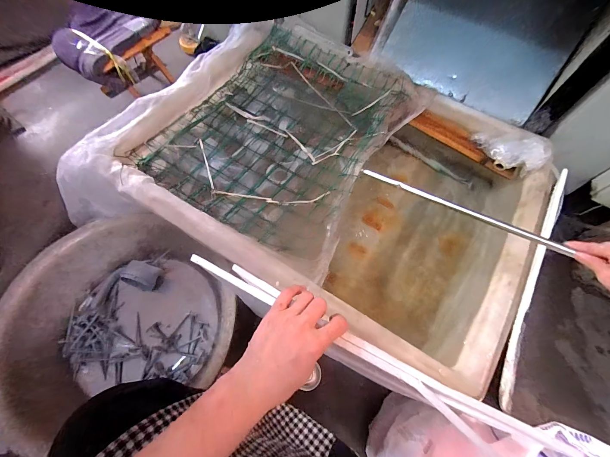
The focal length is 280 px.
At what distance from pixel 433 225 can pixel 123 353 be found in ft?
3.248

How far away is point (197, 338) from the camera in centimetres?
80.1

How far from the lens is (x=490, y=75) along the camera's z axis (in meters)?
0.830

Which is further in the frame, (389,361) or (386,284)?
(386,284)

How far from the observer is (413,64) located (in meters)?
0.922

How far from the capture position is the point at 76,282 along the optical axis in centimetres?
89.5

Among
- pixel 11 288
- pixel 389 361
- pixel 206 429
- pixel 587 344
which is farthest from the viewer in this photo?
pixel 587 344

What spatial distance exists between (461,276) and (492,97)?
0.562 meters

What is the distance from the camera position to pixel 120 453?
29.5 centimetres

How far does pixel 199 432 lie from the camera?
239 mm

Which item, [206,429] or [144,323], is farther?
[144,323]

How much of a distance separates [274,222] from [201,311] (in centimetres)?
36.8

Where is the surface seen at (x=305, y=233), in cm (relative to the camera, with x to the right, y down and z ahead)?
(0.2, 1.1, 70.0)

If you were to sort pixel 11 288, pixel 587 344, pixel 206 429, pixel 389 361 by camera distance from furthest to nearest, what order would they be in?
1. pixel 587 344
2. pixel 11 288
3. pixel 389 361
4. pixel 206 429

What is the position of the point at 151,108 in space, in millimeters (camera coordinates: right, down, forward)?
(-446, -351, 809)

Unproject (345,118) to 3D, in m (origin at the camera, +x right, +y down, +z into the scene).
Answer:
(0.132, -0.356, 0.901)

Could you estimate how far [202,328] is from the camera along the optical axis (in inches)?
32.01

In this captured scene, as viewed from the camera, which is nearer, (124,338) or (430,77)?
(124,338)

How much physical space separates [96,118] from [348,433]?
165.1 cm

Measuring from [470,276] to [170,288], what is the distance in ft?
2.918

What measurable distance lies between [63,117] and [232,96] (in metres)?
0.907

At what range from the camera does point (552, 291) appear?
0.883m

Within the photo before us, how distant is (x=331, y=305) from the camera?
0.596m
